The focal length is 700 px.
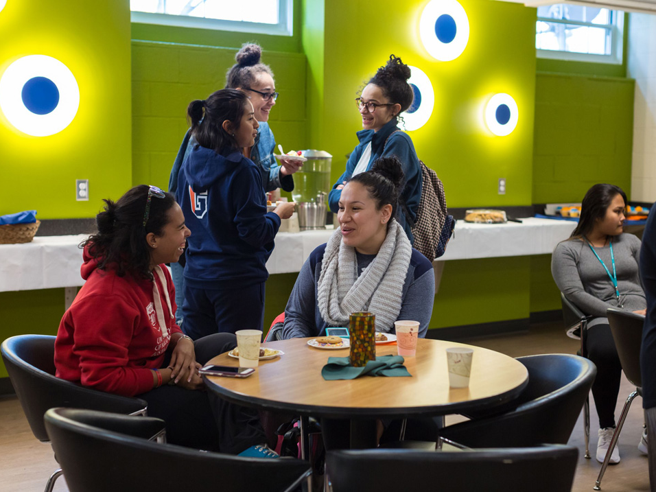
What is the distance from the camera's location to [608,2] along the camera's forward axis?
4811 millimetres

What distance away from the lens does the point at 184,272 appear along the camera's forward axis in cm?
283

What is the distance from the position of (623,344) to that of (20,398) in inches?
79.1

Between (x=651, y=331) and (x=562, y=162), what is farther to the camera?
(x=562, y=162)

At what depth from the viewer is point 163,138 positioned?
14.1ft

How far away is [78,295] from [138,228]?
10.0 inches

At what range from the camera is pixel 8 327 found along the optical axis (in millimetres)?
3833

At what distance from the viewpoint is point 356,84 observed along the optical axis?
4.60 meters

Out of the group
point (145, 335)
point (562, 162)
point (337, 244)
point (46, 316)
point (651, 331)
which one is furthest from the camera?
point (562, 162)

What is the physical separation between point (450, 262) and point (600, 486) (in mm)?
2497

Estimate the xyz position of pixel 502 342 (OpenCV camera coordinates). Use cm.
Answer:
(125, 69, 501)

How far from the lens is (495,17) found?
16.6ft

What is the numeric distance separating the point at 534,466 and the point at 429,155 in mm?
3821

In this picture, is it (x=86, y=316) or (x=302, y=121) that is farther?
(x=302, y=121)

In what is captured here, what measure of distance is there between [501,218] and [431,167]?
60cm

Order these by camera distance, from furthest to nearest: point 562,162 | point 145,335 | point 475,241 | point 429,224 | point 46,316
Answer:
point 562,162
point 475,241
point 46,316
point 429,224
point 145,335

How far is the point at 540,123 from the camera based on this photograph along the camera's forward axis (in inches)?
222

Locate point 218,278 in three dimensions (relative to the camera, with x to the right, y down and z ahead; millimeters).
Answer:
(-424, 128, 2706)

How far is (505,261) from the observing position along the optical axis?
5324 mm

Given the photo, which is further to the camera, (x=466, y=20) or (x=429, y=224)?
(x=466, y=20)

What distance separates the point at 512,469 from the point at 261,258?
5.67ft

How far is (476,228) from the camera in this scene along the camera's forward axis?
15.3ft

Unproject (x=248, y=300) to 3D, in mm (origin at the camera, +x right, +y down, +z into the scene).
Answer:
(-311, 213, 2745)
